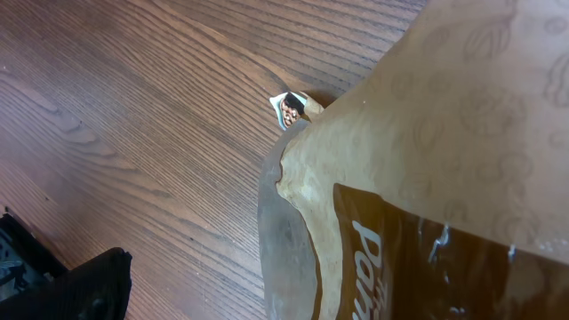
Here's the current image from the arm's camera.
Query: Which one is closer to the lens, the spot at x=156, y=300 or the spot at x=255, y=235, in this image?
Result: the spot at x=255, y=235
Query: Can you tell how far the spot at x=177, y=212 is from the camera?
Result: 29.6cm
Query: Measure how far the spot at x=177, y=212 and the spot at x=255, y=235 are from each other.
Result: 9.1cm
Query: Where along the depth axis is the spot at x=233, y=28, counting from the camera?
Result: 23.7cm
